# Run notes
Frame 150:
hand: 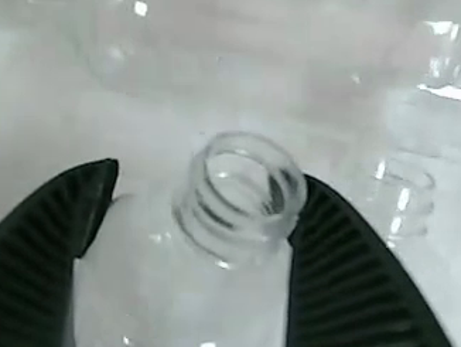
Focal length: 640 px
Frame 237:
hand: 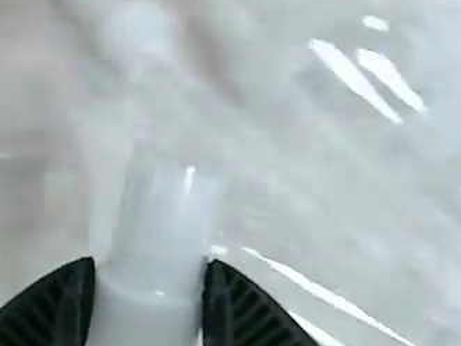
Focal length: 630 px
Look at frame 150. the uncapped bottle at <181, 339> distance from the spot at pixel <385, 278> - 94 millimetres.
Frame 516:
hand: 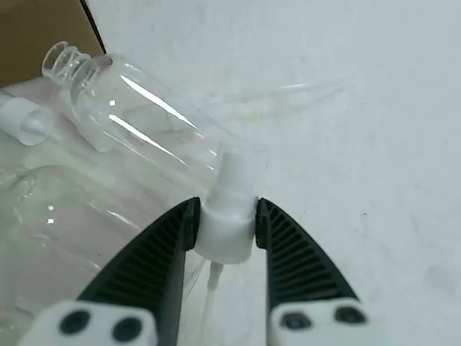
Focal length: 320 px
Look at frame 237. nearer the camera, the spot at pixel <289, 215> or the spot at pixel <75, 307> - The spot at pixel <75, 307>.
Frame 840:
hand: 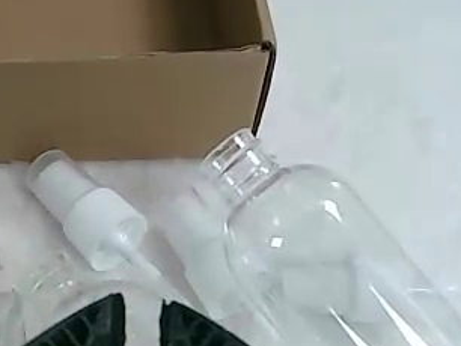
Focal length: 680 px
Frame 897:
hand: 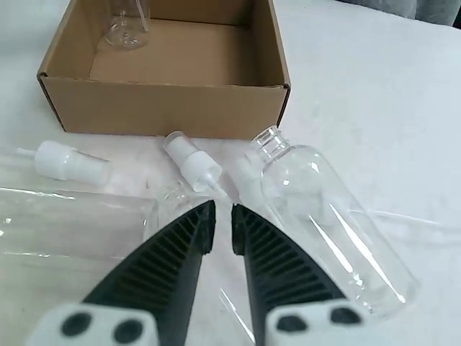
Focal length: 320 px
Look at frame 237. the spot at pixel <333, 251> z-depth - 213 millimetres.
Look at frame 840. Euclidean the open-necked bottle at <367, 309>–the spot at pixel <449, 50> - 152 millimetres.
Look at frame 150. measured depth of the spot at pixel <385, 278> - 103 millimetres.
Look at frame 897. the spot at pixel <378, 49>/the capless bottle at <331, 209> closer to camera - The capless bottle at <331, 209>.
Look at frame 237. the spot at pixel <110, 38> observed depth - 219 millimetres.
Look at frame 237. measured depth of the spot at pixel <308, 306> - 211 millimetres.
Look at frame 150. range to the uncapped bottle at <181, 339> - 184 millimetres.
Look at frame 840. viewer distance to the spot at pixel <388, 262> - 250 millimetres.
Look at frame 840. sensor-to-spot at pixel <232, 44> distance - 274 millimetres.
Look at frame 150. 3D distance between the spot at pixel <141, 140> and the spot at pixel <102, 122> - 12 millimetres.
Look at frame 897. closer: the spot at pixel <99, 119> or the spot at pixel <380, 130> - The spot at pixel <99, 119>.
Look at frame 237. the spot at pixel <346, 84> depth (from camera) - 218 millimetres.
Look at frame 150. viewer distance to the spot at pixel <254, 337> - 184 millimetres.
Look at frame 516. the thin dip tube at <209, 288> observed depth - 176 millimetres.
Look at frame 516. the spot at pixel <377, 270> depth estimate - 189 millimetres.
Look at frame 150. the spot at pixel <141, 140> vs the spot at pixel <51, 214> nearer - The spot at pixel <51, 214>.
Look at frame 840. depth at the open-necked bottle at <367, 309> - 236 millimetres.
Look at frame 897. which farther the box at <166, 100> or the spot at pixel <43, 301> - The box at <166, 100>.
